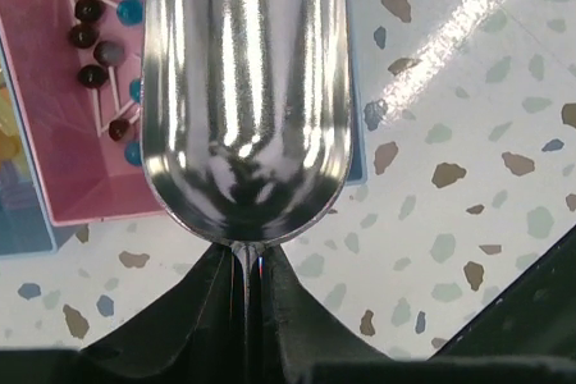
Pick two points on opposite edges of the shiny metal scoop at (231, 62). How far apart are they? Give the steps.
True size ≈ 5.3 cm
Edge pixels: (143, 60), (348, 66)
Size in pixels = √((348 − 143)² + (66 − 60)²) = 205 px
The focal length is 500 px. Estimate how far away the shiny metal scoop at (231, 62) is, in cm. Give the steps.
Distance = focal length × true size / size in pixels = 500 × 5.3 / 205 = 12.9 cm
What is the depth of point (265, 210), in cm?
12.5
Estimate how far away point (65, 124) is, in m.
0.26
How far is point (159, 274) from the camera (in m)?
0.32
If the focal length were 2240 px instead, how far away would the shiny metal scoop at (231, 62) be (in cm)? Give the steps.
Distance = focal length × true size / size in pixels = 2240 × 5.3 / 205 = 57.9 cm
